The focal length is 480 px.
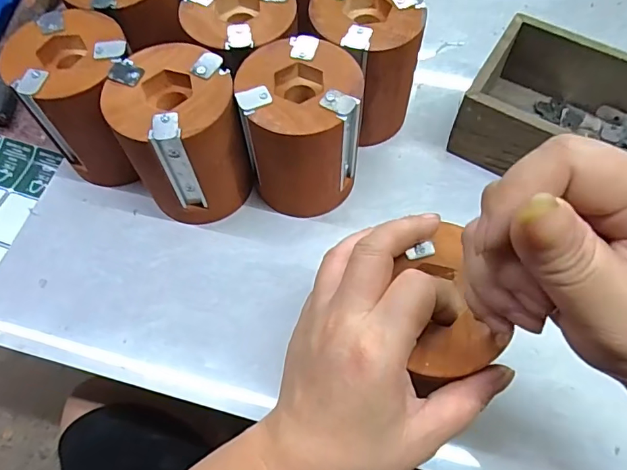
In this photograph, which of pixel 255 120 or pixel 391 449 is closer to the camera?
pixel 391 449

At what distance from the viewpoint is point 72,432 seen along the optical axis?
496 millimetres

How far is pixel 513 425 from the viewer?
299mm

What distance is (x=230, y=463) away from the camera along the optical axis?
0.218m

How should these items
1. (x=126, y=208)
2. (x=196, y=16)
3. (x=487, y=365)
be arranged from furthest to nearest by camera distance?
(x=126, y=208)
(x=196, y=16)
(x=487, y=365)

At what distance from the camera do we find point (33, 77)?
304 millimetres

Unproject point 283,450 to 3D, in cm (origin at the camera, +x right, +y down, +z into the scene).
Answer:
(-1.3, 9.3, 20.9)

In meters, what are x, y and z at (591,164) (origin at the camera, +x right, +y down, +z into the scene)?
(0.080, -0.020, 0.138)

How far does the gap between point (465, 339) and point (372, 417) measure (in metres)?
0.061

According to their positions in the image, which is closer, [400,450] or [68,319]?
[400,450]

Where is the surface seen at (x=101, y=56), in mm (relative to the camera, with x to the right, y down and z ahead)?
(-136, -115, 313)

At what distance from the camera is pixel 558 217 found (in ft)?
0.429

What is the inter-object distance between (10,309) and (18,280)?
0.022 m

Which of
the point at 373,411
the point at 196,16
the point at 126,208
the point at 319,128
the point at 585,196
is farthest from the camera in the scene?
the point at 126,208

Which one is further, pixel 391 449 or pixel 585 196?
pixel 391 449

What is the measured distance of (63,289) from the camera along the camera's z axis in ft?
1.136

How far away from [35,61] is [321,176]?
7.96 inches

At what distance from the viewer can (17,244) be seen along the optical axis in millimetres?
368

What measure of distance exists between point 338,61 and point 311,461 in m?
0.228

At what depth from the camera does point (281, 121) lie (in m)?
0.287

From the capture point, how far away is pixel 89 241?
14.34 inches

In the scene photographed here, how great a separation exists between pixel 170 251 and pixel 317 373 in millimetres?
187

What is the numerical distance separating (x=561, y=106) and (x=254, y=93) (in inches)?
10.37
